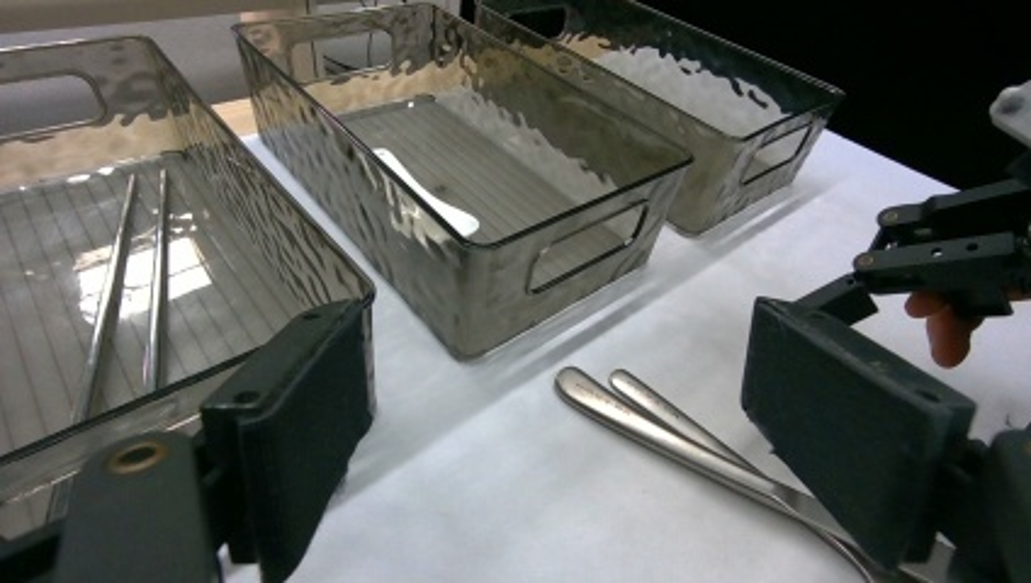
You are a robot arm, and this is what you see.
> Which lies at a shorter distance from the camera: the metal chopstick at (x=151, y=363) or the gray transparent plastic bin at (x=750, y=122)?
Should be the metal chopstick.
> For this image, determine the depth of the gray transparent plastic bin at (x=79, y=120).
12.9 inches from the camera.
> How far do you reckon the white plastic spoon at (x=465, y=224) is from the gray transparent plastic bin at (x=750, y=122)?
Around 11.3 inches, point to point.
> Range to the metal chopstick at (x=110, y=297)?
It's about 10.2 inches away.
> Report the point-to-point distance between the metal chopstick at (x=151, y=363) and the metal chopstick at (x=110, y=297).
Looks like 2.1 inches.
